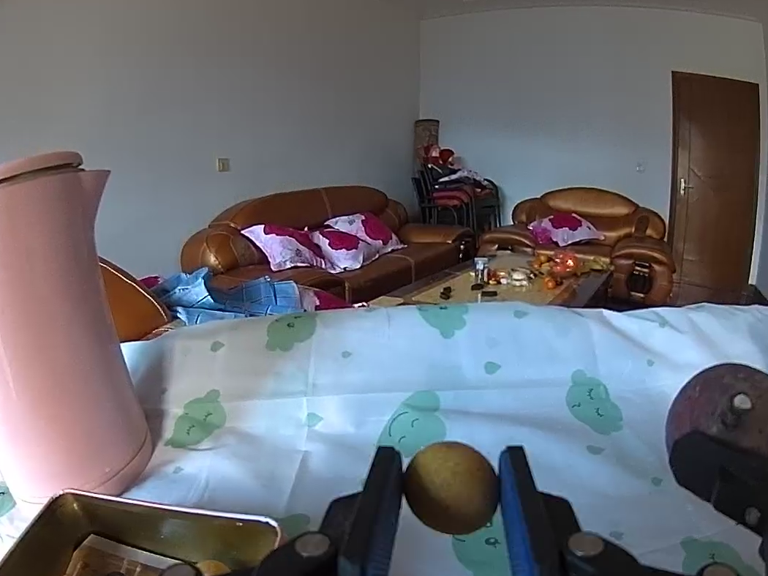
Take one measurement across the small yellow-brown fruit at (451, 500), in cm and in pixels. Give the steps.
Real span ≈ 2.6 cm
Edge pixels: (451, 441), (451, 535)
Span in the image = 535 - 441 = 94 px
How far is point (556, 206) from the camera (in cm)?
374.2
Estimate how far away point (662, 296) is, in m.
3.03
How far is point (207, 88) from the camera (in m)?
2.17
